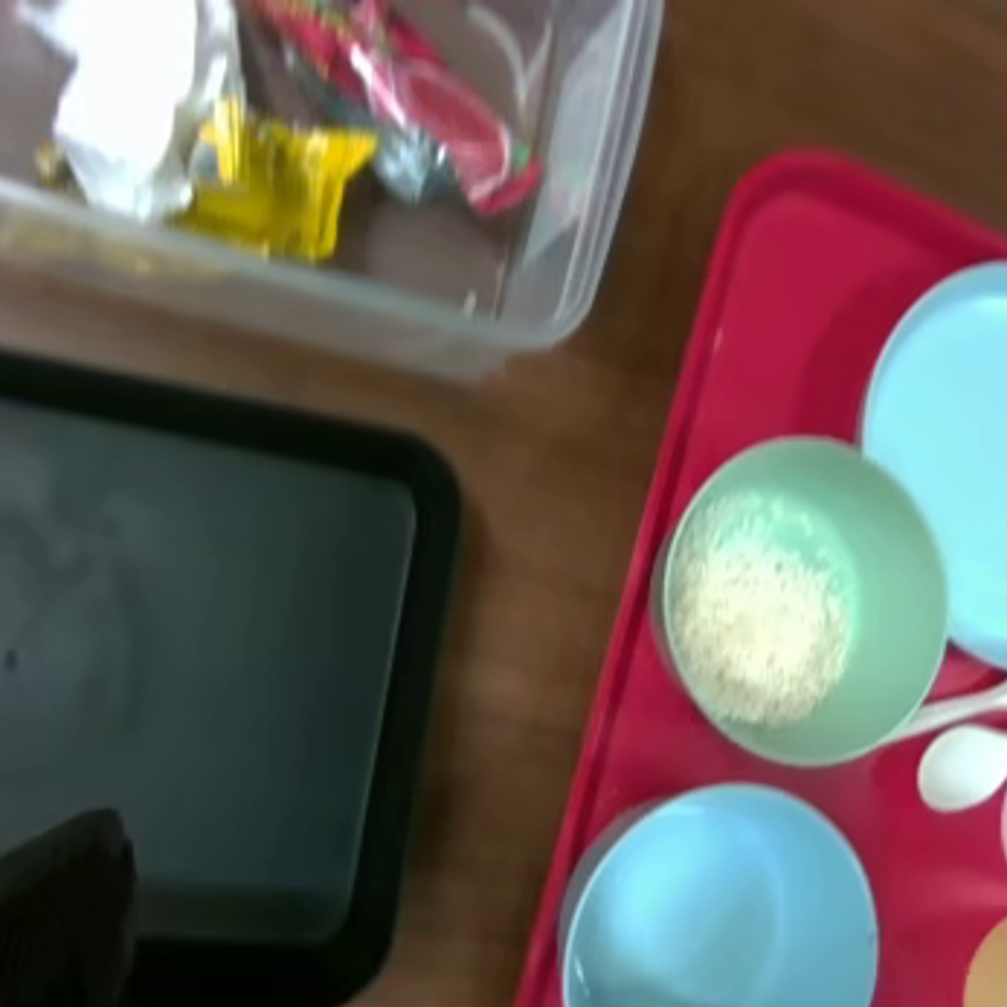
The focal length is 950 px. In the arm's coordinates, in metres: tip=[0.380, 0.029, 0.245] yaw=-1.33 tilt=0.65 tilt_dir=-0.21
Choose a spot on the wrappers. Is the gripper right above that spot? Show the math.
Wrappers: at (297, 161)
Spot straight below the gripper: (371, 697)
Error right in the picture: about -0.034 m
Error up in the picture: about 0.183 m
Picture right, in the arm's axes = (cos(yaw), sin(yaw)) = (cos(-1.33), sin(-1.33)) = (0.238, -0.971)
Picture up, in the arm's axes = (-sin(yaw), cos(yaw)) = (0.971, 0.238)
Move = error right * picture right + error up * picture up = -0.034 * (0.238, -0.971) + 0.183 * (0.971, 0.238) = (0.170, 0.077) m
New position = tip + move = (0.380, 0.029) + (0.170, 0.077) = (0.550, 0.106) m
Length of the move = sqrt(0.170^2 + 0.077^2) = 0.187 m
Lined up (within 0.02 m)? 0.187 >= 0.02, so no
